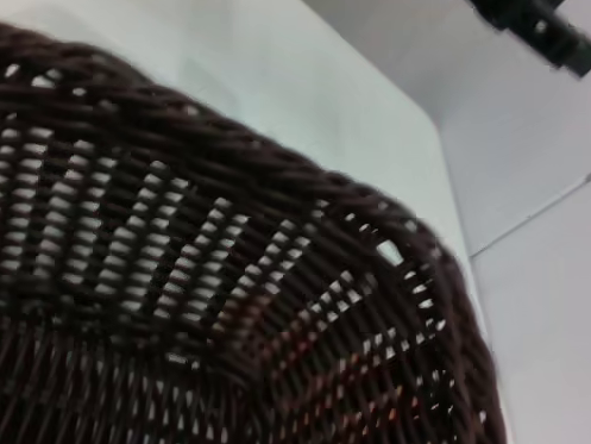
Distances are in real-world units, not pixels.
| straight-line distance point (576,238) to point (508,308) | 6.7 cm |
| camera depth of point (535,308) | 50.0 cm |
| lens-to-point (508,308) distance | 52.3 cm |
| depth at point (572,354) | 45.4 cm |
